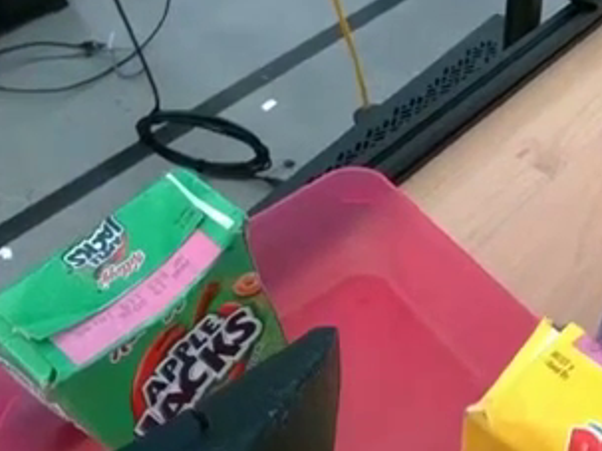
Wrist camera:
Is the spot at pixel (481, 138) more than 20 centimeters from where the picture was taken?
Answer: Yes
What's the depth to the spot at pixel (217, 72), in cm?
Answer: 193.3 centimeters
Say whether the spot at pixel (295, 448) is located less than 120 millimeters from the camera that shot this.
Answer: Yes
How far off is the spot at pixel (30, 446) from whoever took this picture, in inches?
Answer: 10.5 inches
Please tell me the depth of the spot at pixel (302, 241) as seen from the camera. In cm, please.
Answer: 31.1 centimeters
